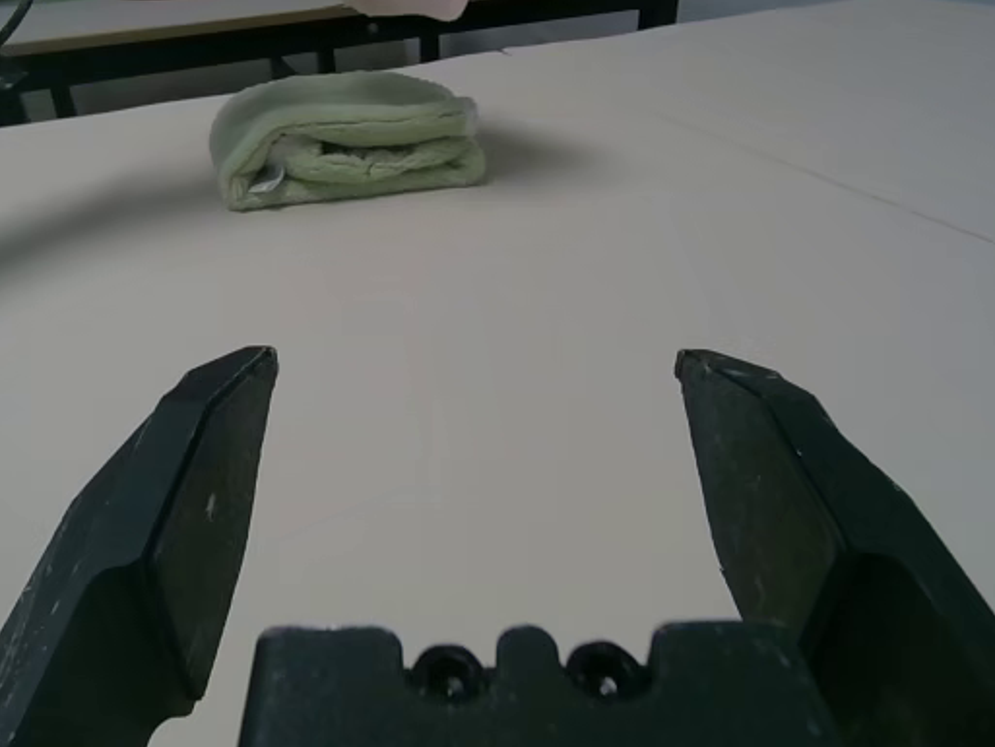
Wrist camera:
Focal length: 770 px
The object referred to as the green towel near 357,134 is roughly 17 cm long.
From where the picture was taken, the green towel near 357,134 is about 48 cm away.
